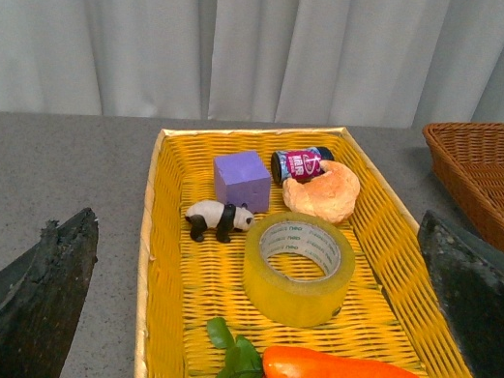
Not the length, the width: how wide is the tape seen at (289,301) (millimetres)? 99 mm
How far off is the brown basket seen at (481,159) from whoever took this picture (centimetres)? 62 cm
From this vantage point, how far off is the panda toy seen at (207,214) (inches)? 17 in
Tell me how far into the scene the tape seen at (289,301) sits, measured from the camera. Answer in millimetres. 349 mm
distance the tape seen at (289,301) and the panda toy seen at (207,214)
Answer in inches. 5 in
